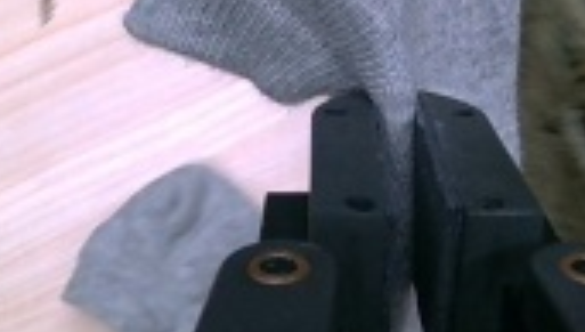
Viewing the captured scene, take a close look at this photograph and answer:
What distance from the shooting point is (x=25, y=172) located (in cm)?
29.8

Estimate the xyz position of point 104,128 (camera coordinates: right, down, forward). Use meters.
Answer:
(-0.073, -0.015, 0.298)

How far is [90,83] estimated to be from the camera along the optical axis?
0.303m

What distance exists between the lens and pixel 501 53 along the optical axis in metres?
0.133

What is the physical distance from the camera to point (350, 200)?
88mm

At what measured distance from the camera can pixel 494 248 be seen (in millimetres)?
83

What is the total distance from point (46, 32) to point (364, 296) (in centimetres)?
25.9

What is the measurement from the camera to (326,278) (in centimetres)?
7.5

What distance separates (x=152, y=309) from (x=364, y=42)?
180 millimetres

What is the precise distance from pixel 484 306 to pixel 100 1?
26.2cm

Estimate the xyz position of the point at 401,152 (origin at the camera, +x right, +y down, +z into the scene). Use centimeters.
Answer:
(1.7, -0.2, 11.5)

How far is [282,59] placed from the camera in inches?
5.04

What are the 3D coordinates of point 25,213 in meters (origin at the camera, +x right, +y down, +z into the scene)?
(-0.102, 0.018, 0.294)

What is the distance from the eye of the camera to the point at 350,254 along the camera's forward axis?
0.086 meters

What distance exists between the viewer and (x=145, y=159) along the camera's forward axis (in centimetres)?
29.4
